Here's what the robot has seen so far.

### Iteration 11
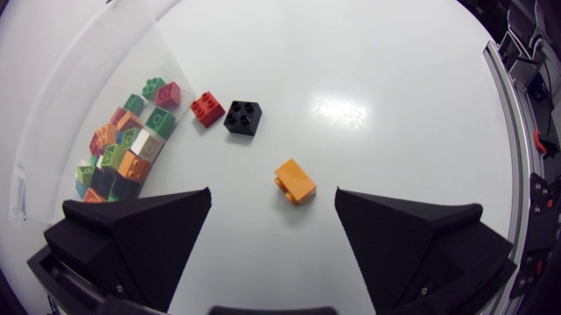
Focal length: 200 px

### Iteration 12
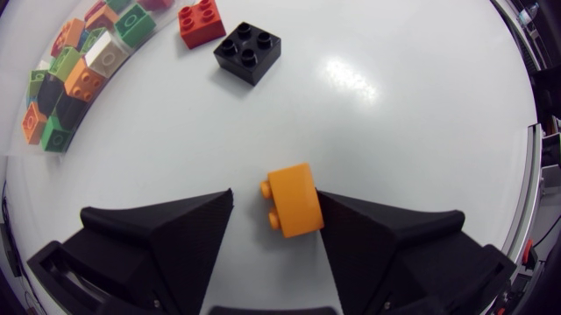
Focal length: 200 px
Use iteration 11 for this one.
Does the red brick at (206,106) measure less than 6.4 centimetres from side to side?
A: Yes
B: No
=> A
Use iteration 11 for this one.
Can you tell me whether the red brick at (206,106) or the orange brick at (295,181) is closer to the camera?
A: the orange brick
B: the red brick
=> A
